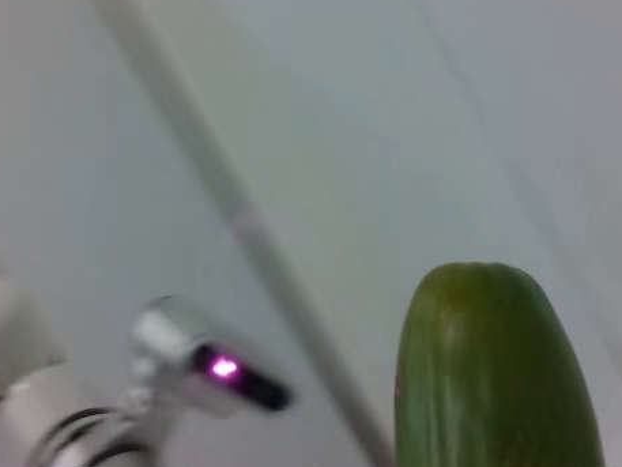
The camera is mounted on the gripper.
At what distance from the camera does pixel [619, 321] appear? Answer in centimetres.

56.0

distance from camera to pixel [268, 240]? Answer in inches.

46.9

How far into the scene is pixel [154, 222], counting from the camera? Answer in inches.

49.4

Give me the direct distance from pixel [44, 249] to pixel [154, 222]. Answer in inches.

6.8

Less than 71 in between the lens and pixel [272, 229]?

yes

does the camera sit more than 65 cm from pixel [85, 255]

yes

